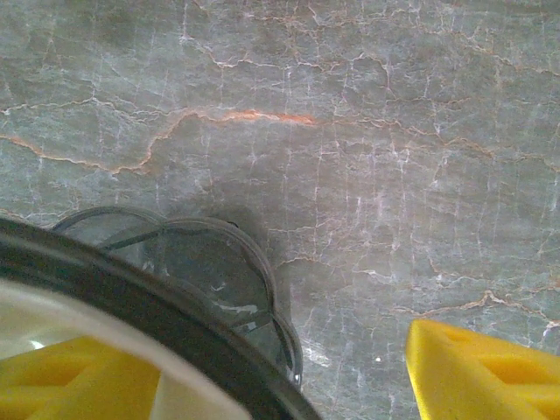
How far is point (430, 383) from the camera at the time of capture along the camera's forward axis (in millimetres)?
79

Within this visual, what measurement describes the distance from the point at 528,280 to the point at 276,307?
0.530ft

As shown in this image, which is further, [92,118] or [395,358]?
[395,358]

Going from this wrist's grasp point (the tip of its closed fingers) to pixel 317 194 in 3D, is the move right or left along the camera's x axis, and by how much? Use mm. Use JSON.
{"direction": "right", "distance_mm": 20}

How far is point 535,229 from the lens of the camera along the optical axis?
0.702 ft

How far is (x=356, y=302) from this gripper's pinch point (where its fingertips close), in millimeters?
129

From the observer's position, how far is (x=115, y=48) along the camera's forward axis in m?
0.193

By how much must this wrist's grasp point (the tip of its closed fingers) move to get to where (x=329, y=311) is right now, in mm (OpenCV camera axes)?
(28, 29, 118)

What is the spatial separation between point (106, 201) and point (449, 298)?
218 mm

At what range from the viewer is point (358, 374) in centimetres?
21.5

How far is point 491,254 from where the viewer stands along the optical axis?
21.4 centimetres

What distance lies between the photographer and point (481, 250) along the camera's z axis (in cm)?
21.3

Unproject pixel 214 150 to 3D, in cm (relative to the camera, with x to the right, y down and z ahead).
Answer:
(-4.0, -3.3, 20.0)

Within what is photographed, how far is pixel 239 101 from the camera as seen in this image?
0.199 m

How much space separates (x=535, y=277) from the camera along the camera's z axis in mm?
216

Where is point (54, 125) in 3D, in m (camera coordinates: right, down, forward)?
(-0.132, -0.047, 0.195)

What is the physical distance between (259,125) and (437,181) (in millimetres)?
114

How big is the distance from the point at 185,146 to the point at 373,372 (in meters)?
0.181

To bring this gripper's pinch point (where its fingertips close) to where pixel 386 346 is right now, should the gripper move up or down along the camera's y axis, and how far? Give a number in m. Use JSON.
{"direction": "down", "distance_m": 0.053}

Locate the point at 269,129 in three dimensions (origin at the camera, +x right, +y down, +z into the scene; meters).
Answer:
(-0.008, -0.046, 0.201)

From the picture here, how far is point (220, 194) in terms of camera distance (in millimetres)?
202

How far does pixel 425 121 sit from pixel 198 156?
13.8 cm

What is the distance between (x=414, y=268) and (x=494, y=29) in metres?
0.152

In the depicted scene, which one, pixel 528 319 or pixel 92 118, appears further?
pixel 528 319
